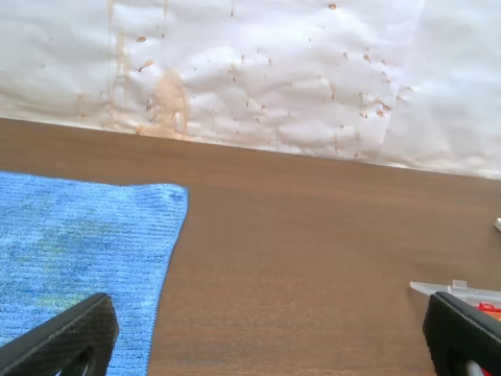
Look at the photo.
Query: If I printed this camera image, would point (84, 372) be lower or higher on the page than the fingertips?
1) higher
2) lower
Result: 2
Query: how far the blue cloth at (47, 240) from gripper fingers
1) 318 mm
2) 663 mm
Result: 1
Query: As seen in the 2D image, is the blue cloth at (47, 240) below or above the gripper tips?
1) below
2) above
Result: 2
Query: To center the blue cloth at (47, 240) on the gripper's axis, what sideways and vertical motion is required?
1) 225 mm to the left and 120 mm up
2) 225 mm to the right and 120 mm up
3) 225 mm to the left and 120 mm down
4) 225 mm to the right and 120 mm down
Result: 3
